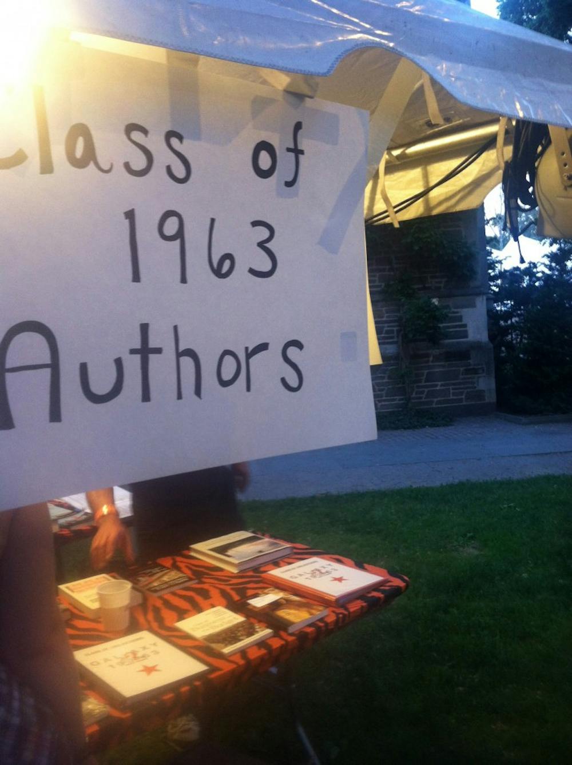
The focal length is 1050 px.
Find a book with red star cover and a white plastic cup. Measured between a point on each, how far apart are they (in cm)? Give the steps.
Book with red star cover: pixel (136, 666), depth: about 194.0 cm
White plastic cup: pixel (115, 604), depth: about 209.7 cm
Gap across the image: about 10.5 cm
Depth gap = 209.7 - 194.0 = 15.7 cm
Distance = sqrt(gap across the image^2 + depth gap^2) = sqrt(10.5^2 + 15.7^2) = 18.9 cm
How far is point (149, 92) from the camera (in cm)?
162.9
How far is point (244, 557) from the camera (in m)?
2.434
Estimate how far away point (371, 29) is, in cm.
176.1
